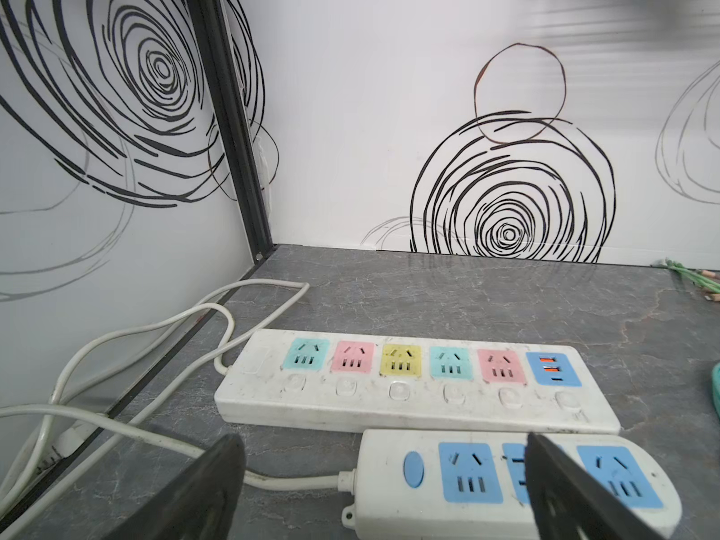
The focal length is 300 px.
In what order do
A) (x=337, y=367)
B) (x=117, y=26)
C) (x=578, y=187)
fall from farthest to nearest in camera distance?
(x=578, y=187) → (x=117, y=26) → (x=337, y=367)

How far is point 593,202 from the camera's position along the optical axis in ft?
1.433

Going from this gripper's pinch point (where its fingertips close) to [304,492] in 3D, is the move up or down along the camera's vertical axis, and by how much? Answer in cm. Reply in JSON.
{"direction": "down", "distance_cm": 9.2}

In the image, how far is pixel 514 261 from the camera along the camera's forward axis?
445mm

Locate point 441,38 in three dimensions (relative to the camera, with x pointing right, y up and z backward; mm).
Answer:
(112, 293, -404)

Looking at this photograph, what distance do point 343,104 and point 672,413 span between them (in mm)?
513

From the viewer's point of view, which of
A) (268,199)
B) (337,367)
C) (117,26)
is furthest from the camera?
(268,199)

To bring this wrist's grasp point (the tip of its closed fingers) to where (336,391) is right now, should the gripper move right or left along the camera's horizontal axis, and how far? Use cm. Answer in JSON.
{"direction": "left", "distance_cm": 2.5}

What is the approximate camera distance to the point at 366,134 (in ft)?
1.581

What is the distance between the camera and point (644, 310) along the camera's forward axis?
1.092 feet

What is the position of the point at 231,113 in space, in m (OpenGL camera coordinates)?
(-0.190, 0.219, -0.472)

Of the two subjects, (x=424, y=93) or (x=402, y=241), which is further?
(x=402, y=241)

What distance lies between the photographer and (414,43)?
414 mm

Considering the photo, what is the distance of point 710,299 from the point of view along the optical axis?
1.119 ft

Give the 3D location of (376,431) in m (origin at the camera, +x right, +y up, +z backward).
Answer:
(0.012, -0.108, -0.214)

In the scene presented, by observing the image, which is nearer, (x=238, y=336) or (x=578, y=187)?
(x=238, y=336)

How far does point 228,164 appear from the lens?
50.2 cm

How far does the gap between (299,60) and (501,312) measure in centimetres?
44.1

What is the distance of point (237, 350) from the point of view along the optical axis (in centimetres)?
33.1

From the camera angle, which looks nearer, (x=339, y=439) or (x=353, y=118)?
(x=339, y=439)

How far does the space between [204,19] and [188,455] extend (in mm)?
481

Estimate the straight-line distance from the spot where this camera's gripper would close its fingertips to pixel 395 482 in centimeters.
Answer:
11.9

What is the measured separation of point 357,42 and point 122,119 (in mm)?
303

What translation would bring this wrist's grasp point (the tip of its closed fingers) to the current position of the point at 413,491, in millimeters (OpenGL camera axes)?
(26, -75, -88)

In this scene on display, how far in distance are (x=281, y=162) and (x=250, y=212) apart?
0.317 feet

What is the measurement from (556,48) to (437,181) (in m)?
0.216

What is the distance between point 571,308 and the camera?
13.65 inches
